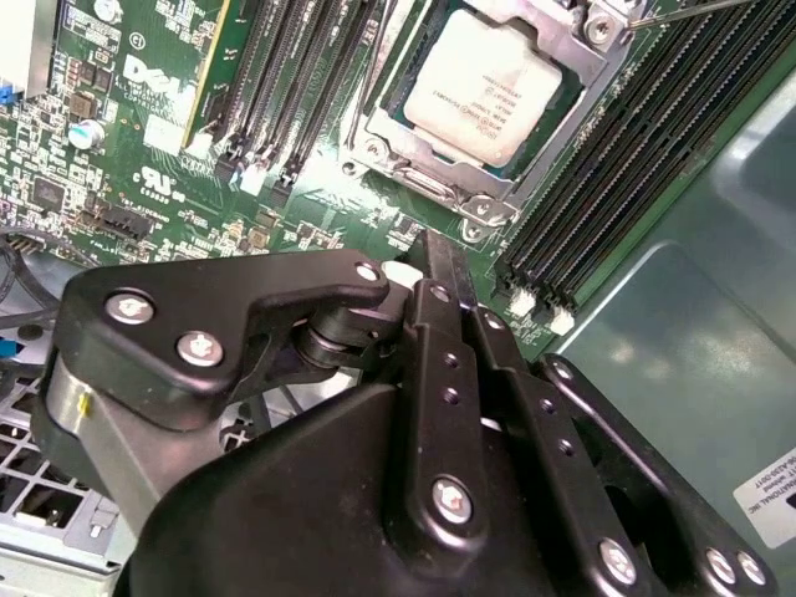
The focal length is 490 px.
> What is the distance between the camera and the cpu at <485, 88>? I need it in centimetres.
It's 16.6cm away.
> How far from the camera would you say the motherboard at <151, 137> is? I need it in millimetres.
About 185mm.
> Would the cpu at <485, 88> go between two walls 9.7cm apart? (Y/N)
Y.
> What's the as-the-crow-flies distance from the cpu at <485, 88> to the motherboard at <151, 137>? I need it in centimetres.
Estimated: 12.5cm.
